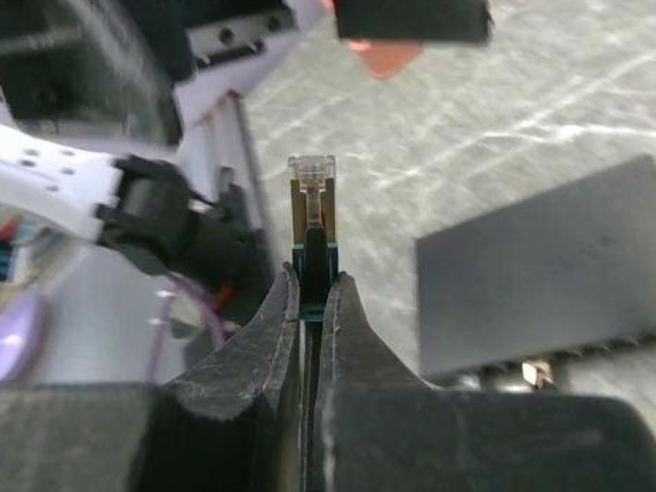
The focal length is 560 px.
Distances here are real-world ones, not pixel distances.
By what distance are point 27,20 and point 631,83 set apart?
353 millimetres

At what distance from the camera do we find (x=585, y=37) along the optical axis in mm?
399

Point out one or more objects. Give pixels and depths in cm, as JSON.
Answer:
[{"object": "plug", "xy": [311, 185], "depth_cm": 13.4}, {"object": "switch port", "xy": [540, 370], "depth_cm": 30.7}]

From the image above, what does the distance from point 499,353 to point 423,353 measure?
0.051 metres

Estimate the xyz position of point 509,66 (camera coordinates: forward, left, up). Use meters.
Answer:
(0.439, -0.146, 0.144)

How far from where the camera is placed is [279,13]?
0.206 metres

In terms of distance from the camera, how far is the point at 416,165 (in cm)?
46.2

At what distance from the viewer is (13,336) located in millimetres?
826

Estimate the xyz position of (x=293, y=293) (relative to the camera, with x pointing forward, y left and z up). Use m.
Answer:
(0.124, 0.008, -0.010)

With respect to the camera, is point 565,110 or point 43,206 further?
point 43,206

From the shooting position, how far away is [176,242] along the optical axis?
48.8cm

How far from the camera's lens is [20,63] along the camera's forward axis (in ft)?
0.509

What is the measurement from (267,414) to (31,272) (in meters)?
1.081

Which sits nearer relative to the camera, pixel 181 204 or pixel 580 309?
pixel 580 309

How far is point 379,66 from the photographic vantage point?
0.536 meters

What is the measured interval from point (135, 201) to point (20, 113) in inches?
12.52

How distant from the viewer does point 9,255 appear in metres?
1.330

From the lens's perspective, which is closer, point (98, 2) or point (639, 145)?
point (98, 2)
